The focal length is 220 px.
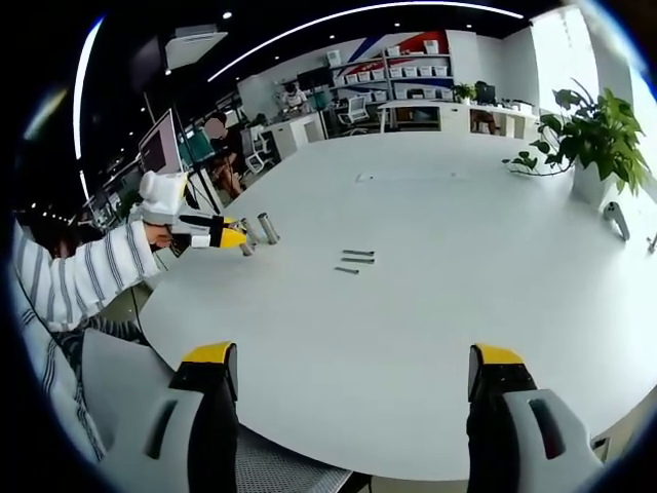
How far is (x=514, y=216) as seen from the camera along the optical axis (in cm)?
32.9

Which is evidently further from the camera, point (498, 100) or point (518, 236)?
point (498, 100)

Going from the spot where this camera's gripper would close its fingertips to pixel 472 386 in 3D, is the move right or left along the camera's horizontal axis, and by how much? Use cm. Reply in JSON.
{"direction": "right", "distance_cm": 8.2}

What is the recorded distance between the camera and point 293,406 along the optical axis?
18.8 cm

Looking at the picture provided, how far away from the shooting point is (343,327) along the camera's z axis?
25.6cm

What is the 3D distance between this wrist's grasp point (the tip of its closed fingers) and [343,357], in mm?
115

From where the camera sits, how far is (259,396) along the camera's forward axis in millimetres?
200

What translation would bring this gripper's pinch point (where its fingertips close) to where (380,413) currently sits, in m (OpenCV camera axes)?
(0.033, 0.097, 0.043)

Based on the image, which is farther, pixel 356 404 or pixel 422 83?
pixel 422 83

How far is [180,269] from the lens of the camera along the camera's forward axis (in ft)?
1.454

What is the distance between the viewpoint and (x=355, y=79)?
395.4 centimetres

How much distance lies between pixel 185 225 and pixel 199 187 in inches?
76.27

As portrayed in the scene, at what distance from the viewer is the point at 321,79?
2934mm

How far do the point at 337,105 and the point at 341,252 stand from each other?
552.0 cm

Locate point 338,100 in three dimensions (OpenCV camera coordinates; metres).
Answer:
(-0.107, -3.770, 4.471)

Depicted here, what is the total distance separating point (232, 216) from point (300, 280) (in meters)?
0.397

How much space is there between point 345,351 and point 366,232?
0.217m

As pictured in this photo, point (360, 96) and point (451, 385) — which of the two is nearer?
point (451, 385)

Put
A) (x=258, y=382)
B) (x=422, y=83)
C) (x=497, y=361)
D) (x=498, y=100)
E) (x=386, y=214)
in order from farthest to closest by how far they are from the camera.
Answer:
(x=422, y=83) → (x=498, y=100) → (x=386, y=214) → (x=258, y=382) → (x=497, y=361)

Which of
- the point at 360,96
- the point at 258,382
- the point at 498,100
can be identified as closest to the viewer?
the point at 258,382

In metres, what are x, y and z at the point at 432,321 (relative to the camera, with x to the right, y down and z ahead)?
(0.106, 0.083, 0.232)

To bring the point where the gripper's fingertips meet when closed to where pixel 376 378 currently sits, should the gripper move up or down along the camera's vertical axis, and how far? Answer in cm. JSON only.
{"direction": "down", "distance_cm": 7.1}

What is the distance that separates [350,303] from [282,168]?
723 millimetres

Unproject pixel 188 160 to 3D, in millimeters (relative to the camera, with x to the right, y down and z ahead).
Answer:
(-1444, -853, 1531)

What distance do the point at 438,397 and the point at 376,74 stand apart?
5.520m

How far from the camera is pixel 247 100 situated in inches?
178.74

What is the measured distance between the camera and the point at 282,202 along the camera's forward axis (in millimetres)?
565
